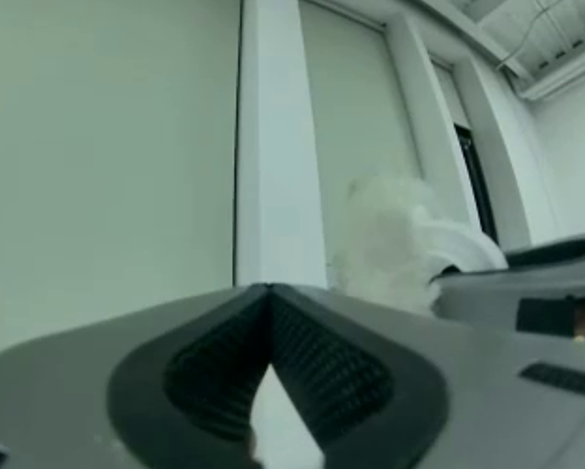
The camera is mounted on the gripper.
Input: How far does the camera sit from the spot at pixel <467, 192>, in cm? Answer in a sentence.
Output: The spot at pixel <467, 192> has a depth from the camera of 125.6 cm.
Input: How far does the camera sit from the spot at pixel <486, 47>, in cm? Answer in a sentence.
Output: The spot at pixel <486, 47> has a depth from the camera of 186.4 cm.
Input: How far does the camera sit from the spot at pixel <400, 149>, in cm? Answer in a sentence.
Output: The spot at pixel <400, 149> has a depth from the camera of 135.7 cm.
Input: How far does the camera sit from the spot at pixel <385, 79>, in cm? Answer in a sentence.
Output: The spot at pixel <385, 79> has a depth from the camera of 143.2 cm.
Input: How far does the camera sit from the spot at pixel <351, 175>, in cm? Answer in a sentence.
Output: The spot at pixel <351, 175> has a depth from the camera of 115.1 cm.
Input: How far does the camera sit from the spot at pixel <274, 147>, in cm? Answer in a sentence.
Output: The spot at pixel <274, 147> has a depth from the camera of 80.8 cm.
